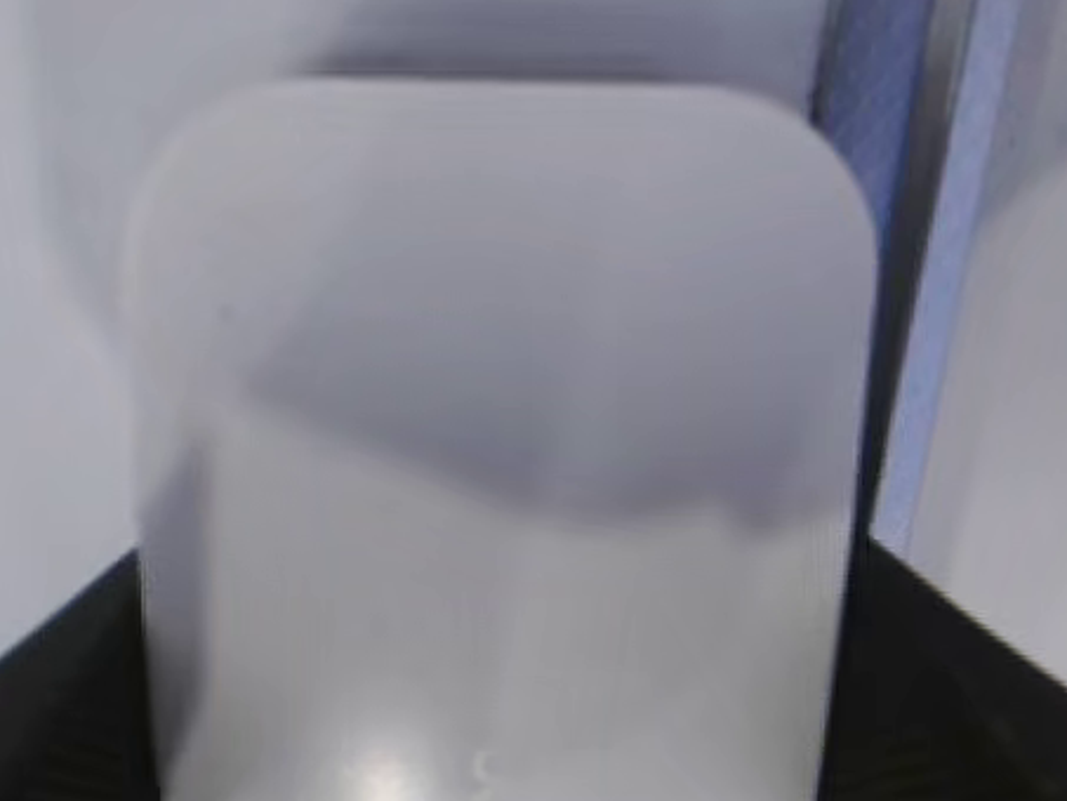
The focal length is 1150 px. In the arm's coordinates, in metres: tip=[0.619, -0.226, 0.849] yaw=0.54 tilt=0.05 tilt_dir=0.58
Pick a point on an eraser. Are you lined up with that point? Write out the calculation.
Eraser: pixel (500, 507)
Where the gripper would land: (493, 609)
Error right in the picture ≈ -0.001 m
Error up in the picture ≈ 0.023 m
Picture right, in the arm's axes = (cos(yaw), sin(yaw)) = (cos(0.54), sin(0.54)) = (0.858, 0.514)
Picture up, in the arm's axes = (-sin(yaw), cos(yaw)) = (-0.514, 0.858)
Move = error right × picture right + error up × picture up = -0.001 × (0.858, 0.514) + 0.023 × (-0.514, 0.858) = (-0.013, 0.019) m
Goal = tip + move = (0.619, -0.226) + (-0.013, 0.019) = (0.606, -0.207) m
Distance to move = √((-0.013)² + 0.019²) = 0.023 m
Lined up (within 0.02 m)? 0.023 ≥ 0.02, so no
